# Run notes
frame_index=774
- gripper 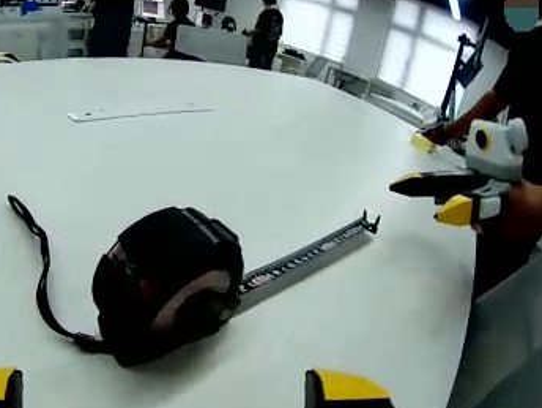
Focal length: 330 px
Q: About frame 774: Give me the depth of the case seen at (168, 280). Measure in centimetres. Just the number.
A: 14.3
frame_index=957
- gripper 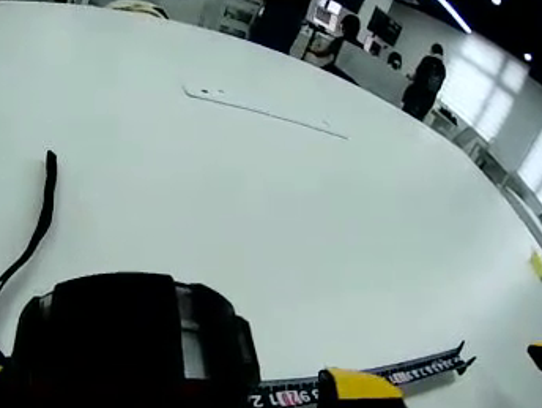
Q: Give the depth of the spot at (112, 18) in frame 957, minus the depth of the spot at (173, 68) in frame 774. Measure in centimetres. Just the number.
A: -34.0
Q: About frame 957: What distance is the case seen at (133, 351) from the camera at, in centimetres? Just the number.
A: 7.2
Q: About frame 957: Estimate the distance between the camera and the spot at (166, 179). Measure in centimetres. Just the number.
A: 25.9
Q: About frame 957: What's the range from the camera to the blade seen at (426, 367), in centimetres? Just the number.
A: 22.1
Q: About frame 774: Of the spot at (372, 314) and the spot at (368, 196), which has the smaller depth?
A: spot at (372, 314)
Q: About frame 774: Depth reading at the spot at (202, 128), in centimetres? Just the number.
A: 54.5
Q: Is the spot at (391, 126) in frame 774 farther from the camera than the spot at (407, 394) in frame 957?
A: Yes
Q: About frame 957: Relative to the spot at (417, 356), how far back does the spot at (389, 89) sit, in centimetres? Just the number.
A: 181.7
